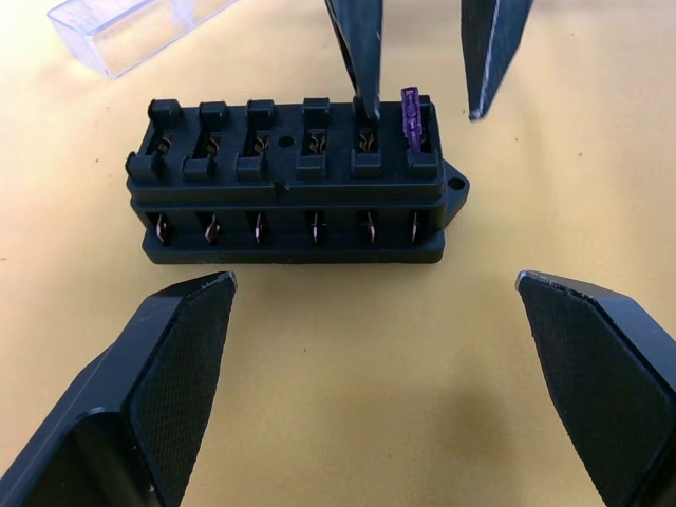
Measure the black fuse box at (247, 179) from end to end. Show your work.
True size ≈ 10.1 cm
Edge pixels: (128, 179), (466, 179)
Size in the image = 466 - 128 = 338 px
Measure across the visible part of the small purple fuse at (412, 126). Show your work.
True size ≈ 1.8 cm
Edge pixels: (409, 87), (414, 152)
Size in the image = √((414 - 409)² + (152 - 87)²) = 65 px
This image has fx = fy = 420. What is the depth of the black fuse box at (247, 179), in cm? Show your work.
Distance from the camera = focal length · true size / size in the image = 420 · 10.1 / 338 = 12.6 cm
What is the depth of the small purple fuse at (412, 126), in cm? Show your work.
Distance from the camera = focal length · true size / size in the image = 420 · 1.8 / 65 = 11.6 cm
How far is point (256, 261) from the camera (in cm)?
13.1
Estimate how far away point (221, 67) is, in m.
0.191
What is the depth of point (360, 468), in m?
0.099
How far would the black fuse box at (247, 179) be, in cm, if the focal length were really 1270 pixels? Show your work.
Distance from the camera = focal length · true size / size in the image = 1270 · 10.1 / 338 = 37.9 cm
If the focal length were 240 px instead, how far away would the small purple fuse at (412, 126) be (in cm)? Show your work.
Distance from the camera = focal length · true size / size in the image = 240 · 1.8 / 65 = 6.6 cm
